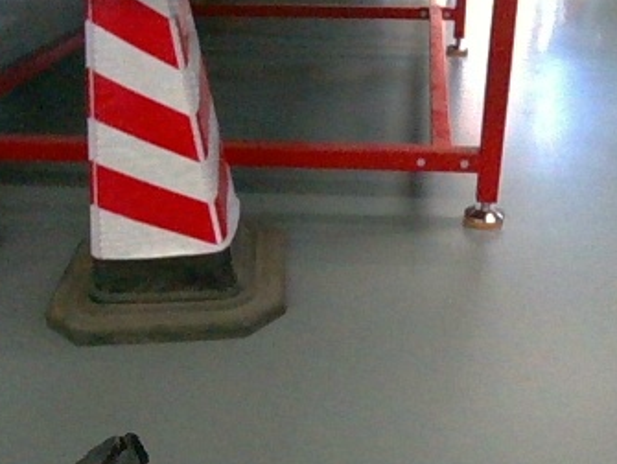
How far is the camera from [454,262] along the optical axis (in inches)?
51.15

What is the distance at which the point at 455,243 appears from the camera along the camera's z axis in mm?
1366

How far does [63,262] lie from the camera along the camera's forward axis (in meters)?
1.355

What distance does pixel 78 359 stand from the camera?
1084mm

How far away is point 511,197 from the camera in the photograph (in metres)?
1.543

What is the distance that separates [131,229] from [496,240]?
0.661 metres

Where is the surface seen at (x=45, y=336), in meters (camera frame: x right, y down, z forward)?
(-0.398, 0.160, 1.144)

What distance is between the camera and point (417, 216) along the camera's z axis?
1.479 metres

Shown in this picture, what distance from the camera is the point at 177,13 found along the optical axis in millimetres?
1054

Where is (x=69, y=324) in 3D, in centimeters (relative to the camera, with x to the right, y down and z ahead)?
(-35.5, 14.1, 112.3)

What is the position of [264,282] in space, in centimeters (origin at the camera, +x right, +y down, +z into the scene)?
(-7.0, 8.4, 120.7)

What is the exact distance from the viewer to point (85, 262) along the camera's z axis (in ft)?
4.188

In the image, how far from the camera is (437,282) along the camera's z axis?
4.070ft
